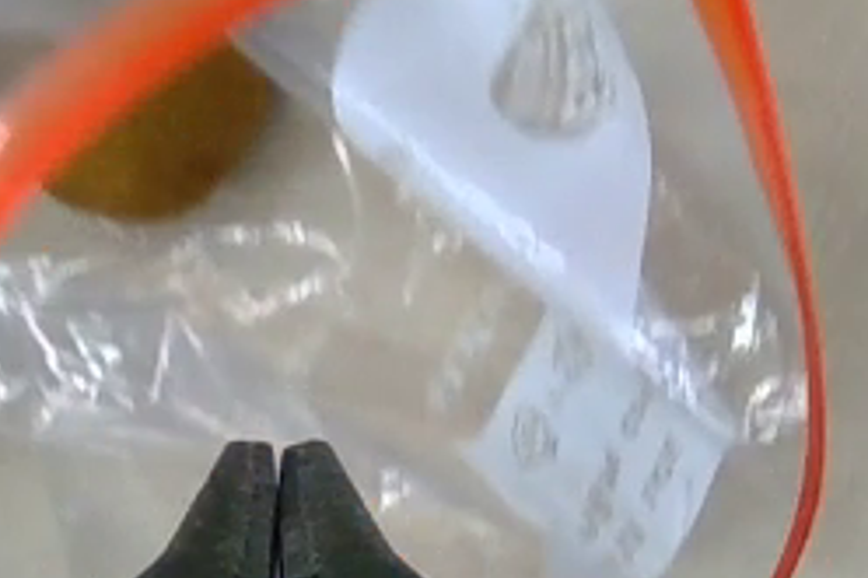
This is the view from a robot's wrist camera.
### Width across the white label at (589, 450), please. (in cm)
4

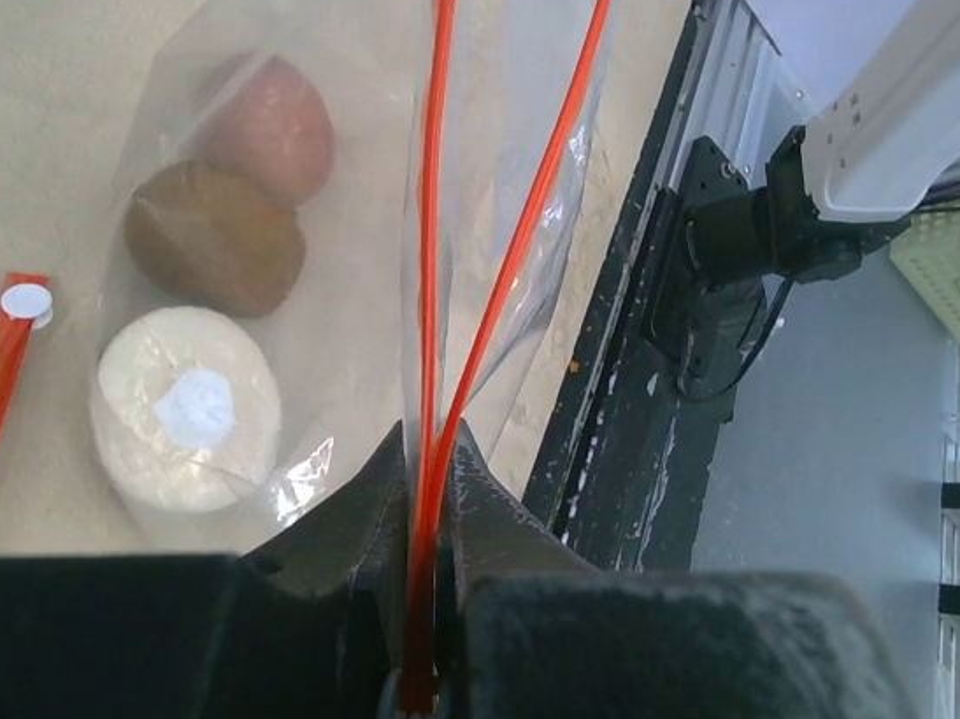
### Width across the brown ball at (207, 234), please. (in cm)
8

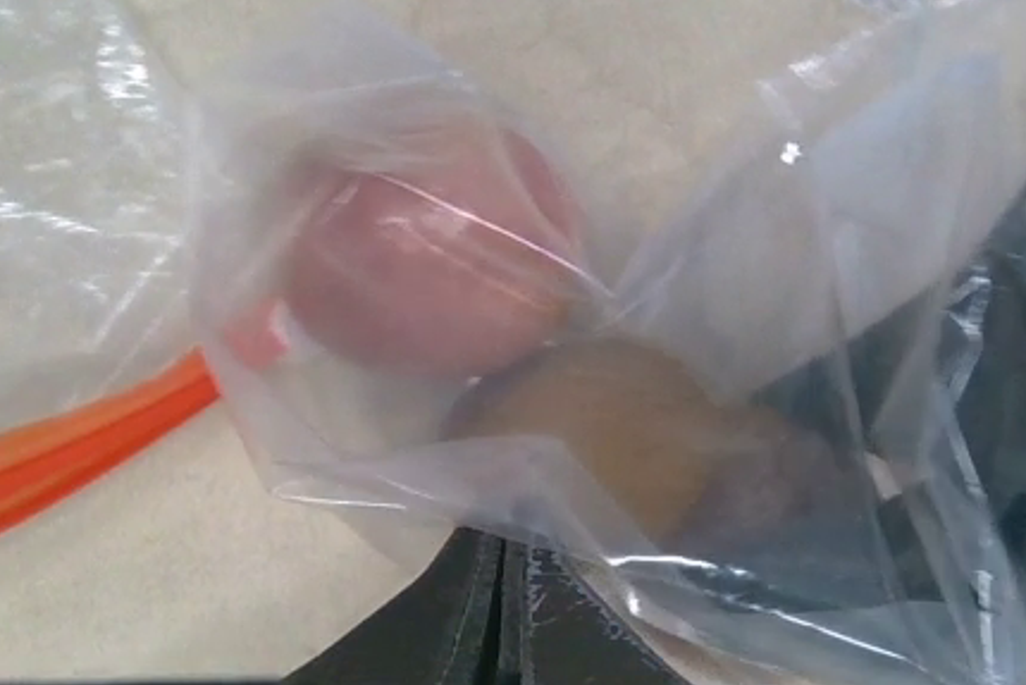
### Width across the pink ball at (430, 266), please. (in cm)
7

